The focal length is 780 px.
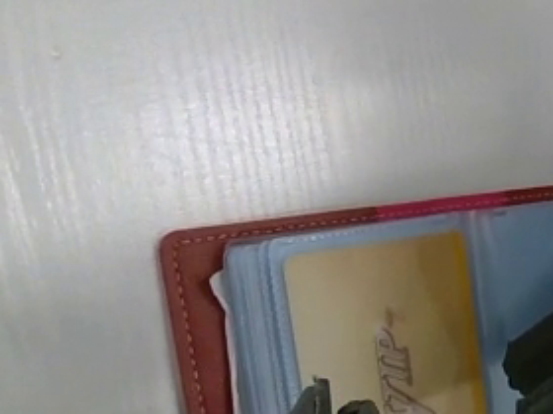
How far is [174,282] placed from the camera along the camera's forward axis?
0.613ft

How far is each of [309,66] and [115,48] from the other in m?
0.048

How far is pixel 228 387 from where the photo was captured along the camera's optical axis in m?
0.187

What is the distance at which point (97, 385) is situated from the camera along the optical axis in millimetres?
179

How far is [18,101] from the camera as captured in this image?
0.589 ft

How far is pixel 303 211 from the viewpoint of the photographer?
203mm

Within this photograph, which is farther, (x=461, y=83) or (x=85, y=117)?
(x=461, y=83)

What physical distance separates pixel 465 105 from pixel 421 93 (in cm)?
1.5

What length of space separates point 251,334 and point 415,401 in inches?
1.90

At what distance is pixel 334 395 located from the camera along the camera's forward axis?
0.187 m

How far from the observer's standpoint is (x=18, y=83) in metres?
0.180

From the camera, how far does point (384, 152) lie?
21.4 cm

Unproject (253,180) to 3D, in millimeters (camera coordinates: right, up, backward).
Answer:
(-5, 6, -198)

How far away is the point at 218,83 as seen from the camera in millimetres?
198

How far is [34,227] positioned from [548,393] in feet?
0.387

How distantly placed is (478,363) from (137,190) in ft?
0.327

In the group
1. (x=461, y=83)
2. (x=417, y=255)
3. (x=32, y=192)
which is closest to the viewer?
(x=32, y=192)

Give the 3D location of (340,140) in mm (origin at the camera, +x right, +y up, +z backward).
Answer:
(17, 17, -209)

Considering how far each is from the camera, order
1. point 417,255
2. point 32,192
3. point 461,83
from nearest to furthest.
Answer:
point 32,192 → point 417,255 → point 461,83

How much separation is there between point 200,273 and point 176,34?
57mm

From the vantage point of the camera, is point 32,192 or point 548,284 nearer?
point 32,192

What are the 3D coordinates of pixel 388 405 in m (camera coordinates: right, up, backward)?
(0.028, -0.051, -0.193)

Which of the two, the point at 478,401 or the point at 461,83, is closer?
the point at 478,401
